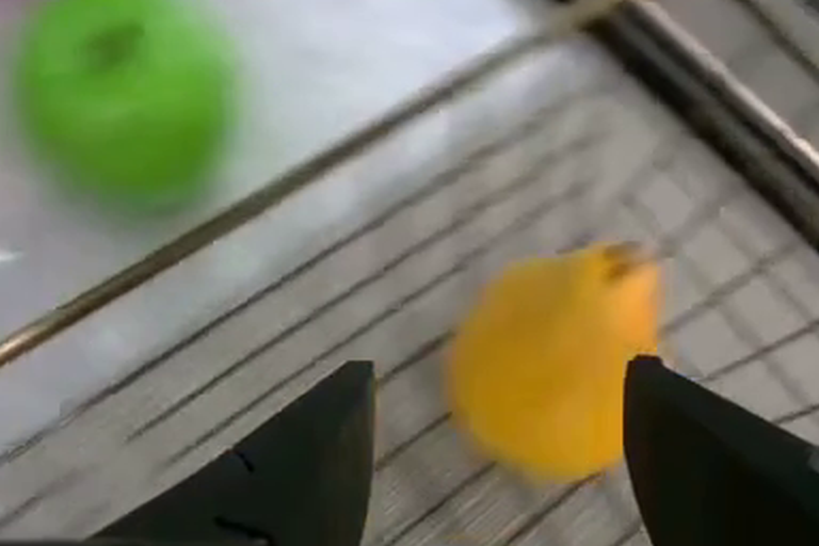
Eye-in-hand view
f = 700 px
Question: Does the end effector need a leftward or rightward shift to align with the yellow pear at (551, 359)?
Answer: Right

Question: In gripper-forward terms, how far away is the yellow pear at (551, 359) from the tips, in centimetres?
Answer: 9.8 cm

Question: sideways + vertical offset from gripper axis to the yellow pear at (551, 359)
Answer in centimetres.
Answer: 2.1 cm to the right, 4.3 cm down

